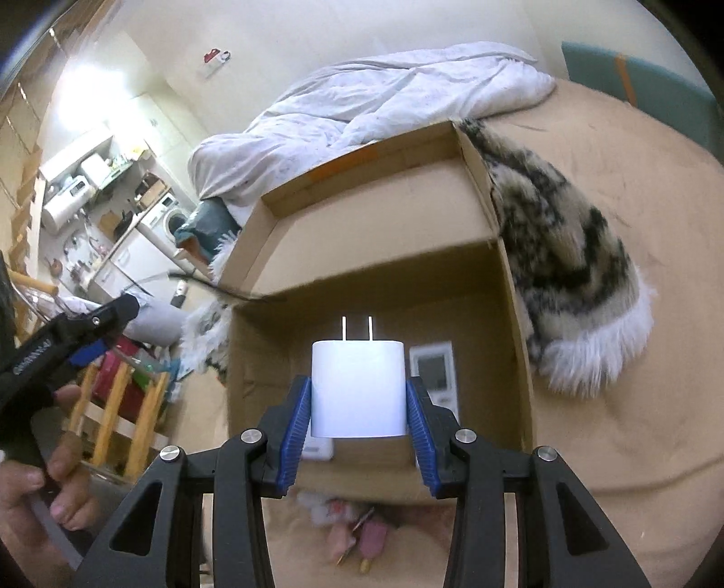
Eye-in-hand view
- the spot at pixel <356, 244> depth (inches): 9.9
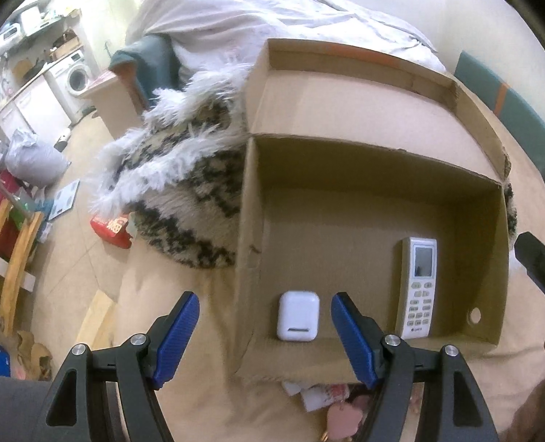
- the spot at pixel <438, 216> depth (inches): 9.7
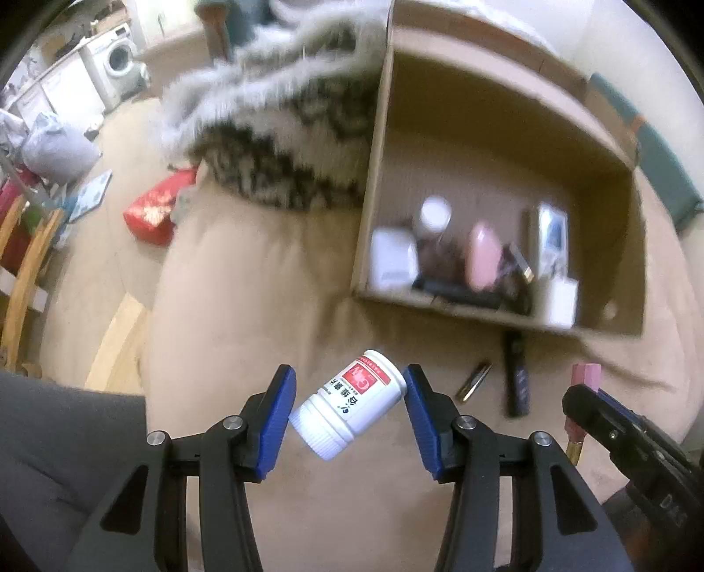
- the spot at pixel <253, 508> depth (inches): 6.0
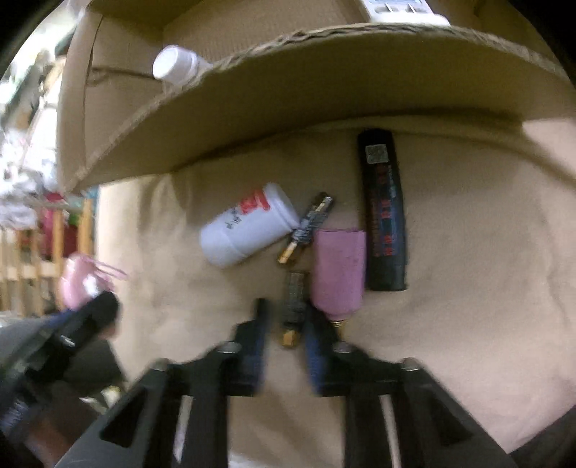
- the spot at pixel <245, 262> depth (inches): 5.1
